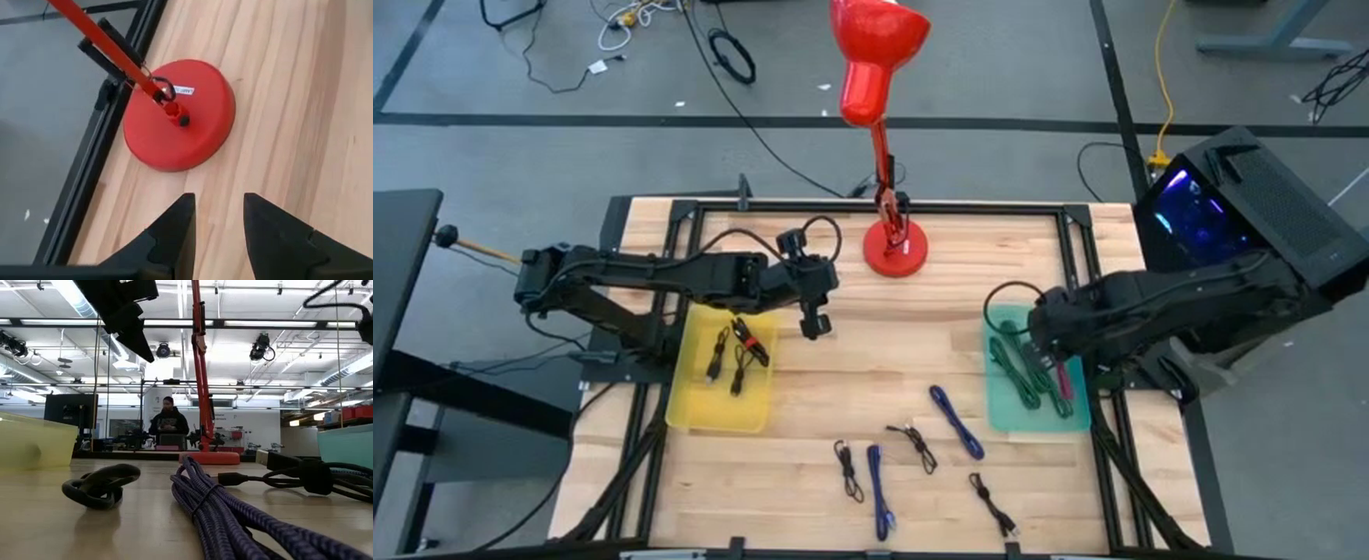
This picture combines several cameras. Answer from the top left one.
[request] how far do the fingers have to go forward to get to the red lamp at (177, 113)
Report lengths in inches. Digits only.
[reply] 9.1
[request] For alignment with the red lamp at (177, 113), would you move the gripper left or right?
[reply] left
